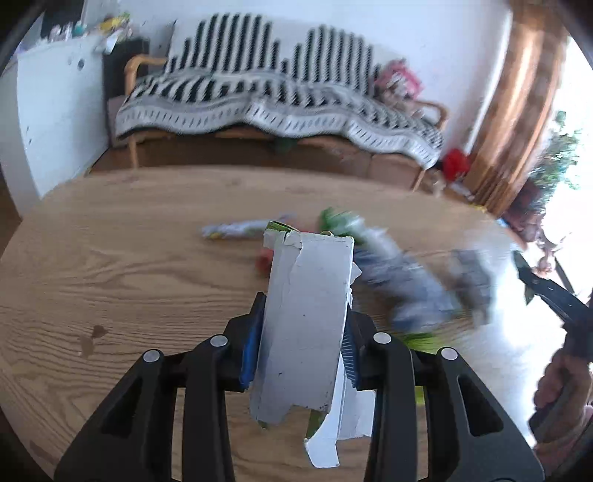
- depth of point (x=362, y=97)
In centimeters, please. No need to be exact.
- 111 centimeters
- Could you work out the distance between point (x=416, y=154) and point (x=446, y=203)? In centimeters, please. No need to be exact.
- 73 centimeters
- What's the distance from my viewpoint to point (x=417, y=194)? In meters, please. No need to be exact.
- 0.43 meters
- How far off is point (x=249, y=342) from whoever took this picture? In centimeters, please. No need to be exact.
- 8 centimeters
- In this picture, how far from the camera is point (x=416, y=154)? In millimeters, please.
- 1019 millimeters
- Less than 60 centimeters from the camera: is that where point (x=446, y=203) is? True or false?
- true
